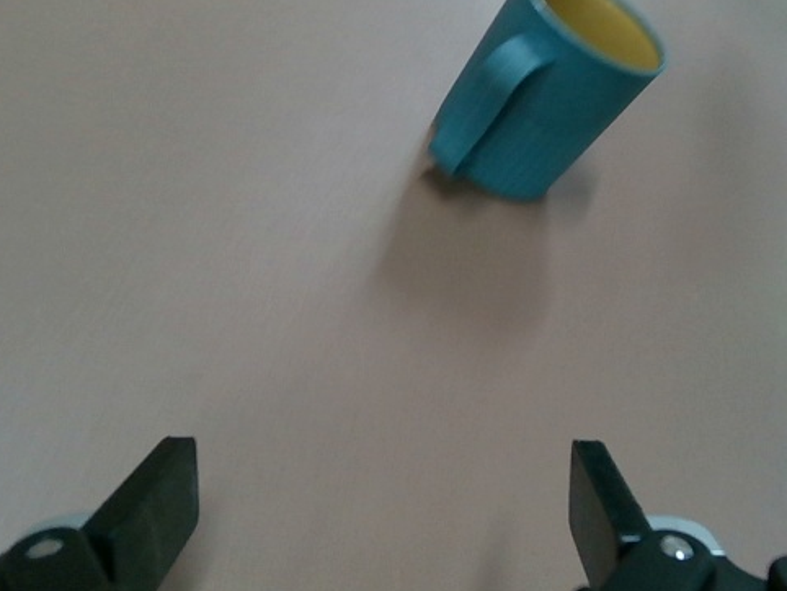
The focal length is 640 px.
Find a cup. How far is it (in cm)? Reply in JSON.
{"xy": [569, 53], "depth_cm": 26.6}
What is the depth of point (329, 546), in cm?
18.7
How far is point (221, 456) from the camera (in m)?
0.189
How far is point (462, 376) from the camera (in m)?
0.249
